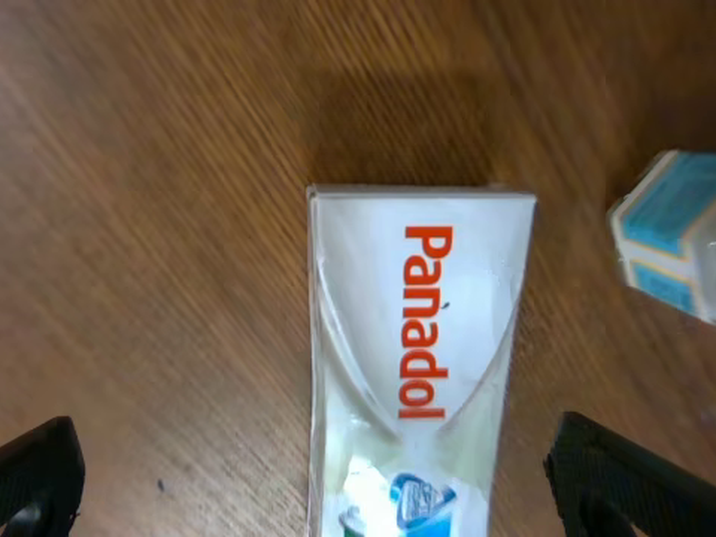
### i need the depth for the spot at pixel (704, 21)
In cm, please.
~13.5 cm

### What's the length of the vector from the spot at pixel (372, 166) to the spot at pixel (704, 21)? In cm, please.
~9.6 cm

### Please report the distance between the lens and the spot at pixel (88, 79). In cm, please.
~11.6 cm

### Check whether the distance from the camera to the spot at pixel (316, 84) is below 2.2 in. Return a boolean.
false

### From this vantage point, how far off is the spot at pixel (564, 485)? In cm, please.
~9.4 cm

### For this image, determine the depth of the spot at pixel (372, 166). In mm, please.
~132 mm

